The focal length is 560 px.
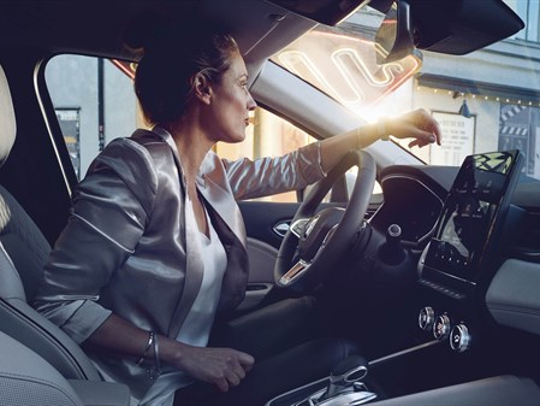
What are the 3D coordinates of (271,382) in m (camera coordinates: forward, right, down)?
(1.32, 0.00, 0.42)

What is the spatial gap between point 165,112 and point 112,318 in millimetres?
488

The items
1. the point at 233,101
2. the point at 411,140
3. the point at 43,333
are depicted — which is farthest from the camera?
the point at 411,140

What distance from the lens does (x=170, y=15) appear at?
5.75 feet

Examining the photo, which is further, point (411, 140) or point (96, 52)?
point (96, 52)

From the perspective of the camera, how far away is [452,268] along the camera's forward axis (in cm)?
122

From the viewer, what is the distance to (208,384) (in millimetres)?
1263

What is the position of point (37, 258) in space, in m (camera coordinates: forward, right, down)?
(1.59, -0.66, 0.16)

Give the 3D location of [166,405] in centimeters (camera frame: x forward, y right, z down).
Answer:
(126, -23, 45)

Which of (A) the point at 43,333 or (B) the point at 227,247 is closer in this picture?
(A) the point at 43,333

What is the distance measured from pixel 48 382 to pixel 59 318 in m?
0.27

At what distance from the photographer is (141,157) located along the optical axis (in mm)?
1141

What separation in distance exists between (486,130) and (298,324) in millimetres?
7610

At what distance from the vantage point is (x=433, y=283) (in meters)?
1.28

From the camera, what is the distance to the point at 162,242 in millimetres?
1161

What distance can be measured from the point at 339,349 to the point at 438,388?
24cm

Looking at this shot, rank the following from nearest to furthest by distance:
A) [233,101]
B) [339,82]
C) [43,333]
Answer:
[43,333] → [233,101] → [339,82]

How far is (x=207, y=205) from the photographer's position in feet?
4.48

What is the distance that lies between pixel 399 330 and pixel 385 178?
44 cm

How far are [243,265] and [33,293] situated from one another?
1.77 ft

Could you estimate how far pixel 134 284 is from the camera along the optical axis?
1174mm

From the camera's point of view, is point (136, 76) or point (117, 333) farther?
point (136, 76)

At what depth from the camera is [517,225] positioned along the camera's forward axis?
120cm
